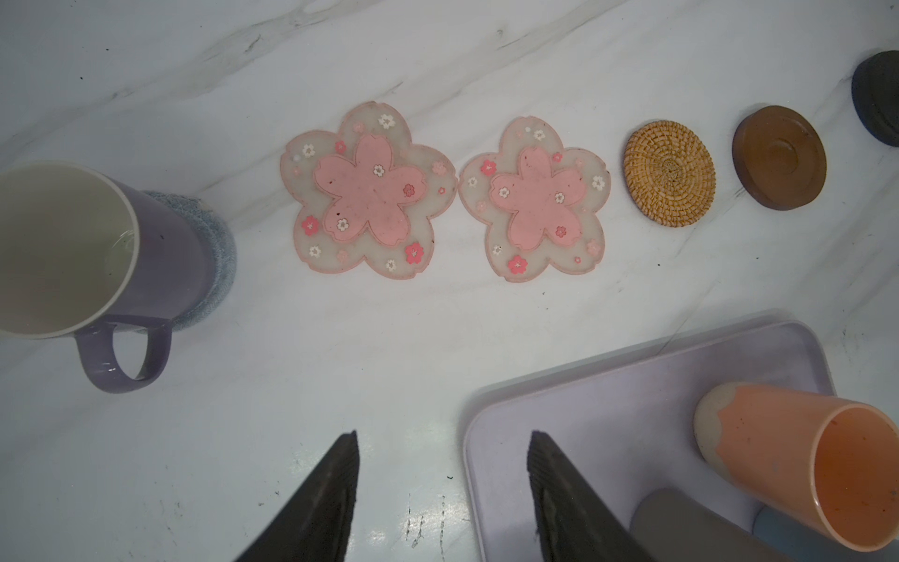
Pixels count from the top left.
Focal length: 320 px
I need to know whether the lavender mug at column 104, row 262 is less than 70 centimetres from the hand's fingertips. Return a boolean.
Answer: true
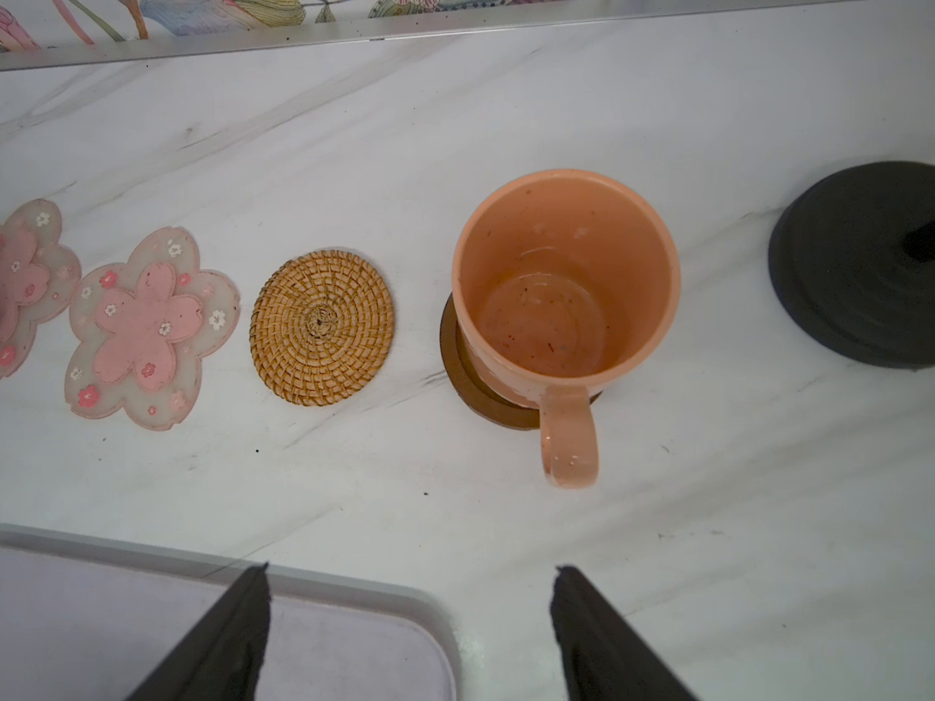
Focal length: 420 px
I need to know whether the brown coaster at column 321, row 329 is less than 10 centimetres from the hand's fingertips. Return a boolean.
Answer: false
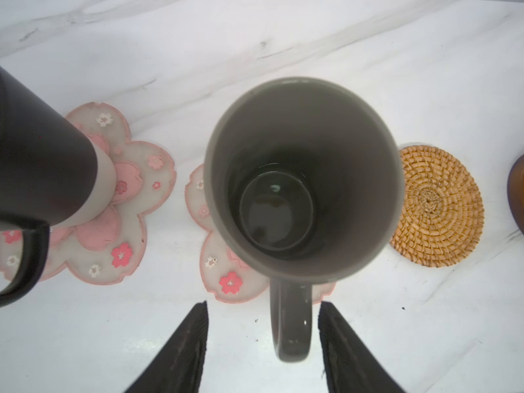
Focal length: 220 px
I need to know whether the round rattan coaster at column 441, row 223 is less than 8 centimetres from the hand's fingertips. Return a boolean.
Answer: false
